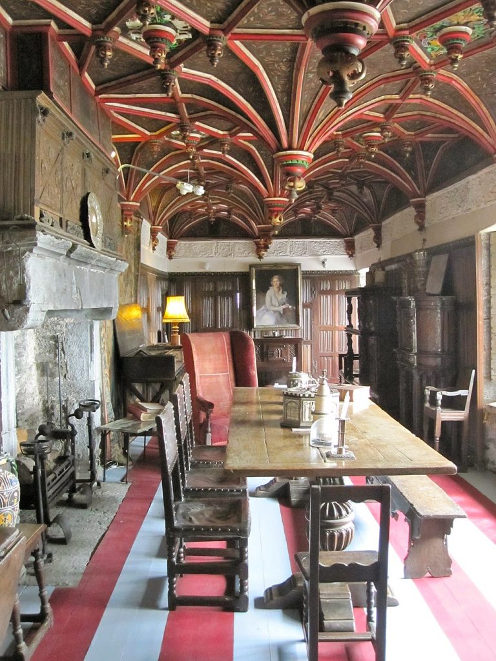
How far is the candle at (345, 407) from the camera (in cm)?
348.8
